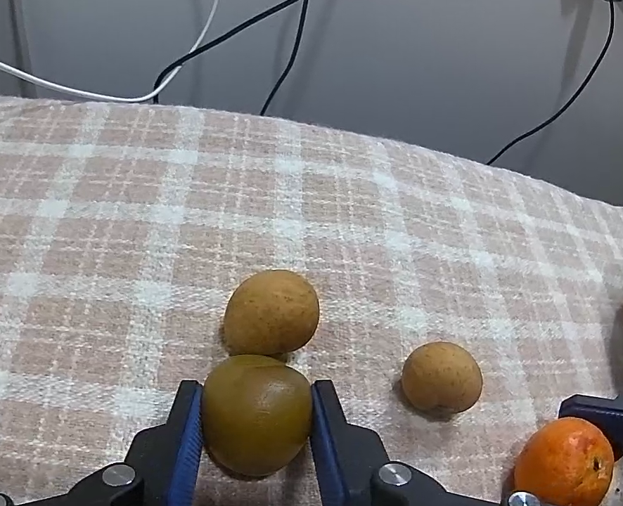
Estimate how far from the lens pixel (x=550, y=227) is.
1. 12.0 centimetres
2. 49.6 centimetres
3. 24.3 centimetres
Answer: 3
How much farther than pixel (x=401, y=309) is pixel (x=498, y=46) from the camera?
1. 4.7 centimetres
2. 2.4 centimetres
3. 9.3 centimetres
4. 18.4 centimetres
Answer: 4
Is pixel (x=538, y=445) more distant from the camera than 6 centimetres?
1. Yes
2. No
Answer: 1
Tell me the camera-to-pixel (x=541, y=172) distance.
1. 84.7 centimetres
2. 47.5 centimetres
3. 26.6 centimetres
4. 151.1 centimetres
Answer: 2
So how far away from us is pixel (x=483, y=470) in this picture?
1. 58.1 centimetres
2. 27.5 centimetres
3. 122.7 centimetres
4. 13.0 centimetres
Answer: 4
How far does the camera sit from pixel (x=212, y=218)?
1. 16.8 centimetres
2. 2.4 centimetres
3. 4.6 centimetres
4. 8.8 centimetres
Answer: 1
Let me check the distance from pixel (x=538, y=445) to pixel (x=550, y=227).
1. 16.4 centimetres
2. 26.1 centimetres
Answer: 1
